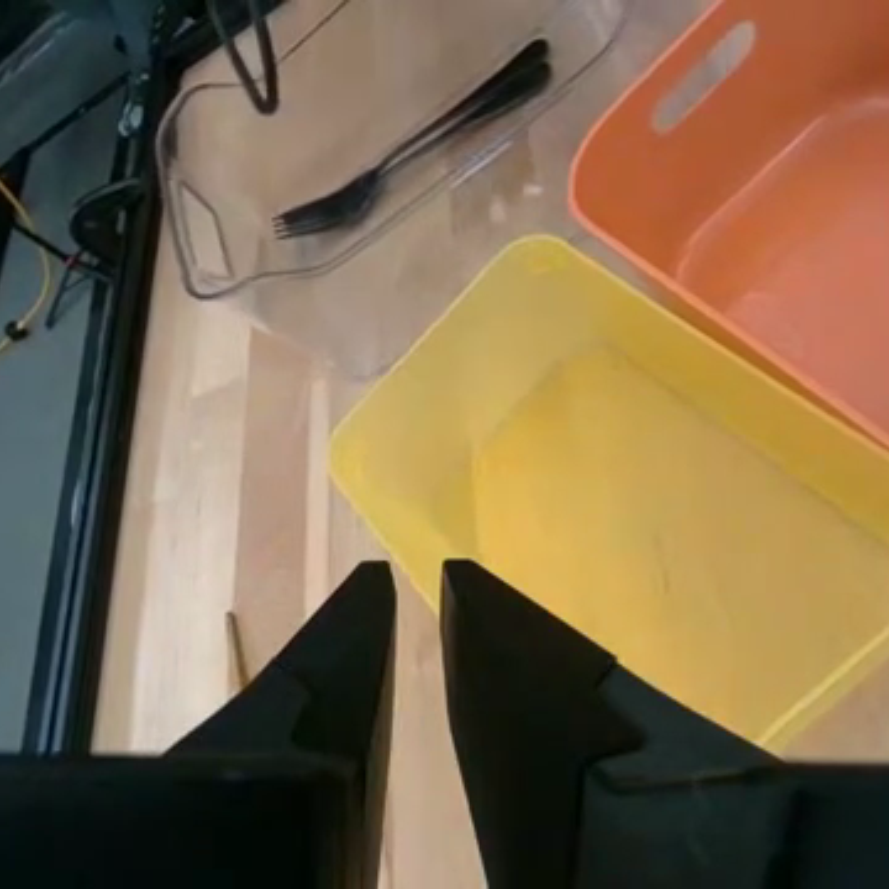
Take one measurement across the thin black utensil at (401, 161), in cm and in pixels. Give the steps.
Physical size ≈ 17.5 cm
Edge pixels: (292, 236), (547, 62)
Apparent size = √((547 − 292)² + (236 − 62)²) = 309 px
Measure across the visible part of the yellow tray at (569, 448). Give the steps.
Physical size ≈ 19.0 cm
Edge pixels: (400, 360), (870, 665)
Apparent size = √((870 − 400)² + (665 − 360)²) = 560 px
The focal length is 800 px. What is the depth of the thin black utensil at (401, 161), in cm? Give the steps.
Depth = focal length × physical size / apparent size = 800 × 17.5 / 309 = 45.3 cm
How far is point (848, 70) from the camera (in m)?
0.305
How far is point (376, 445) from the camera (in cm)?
33.9
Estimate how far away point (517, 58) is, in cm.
43.9
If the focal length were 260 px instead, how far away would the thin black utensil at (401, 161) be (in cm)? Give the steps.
Depth = focal length × physical size / apparent size = 260 × 17.5 / 309 = 14.7 cm
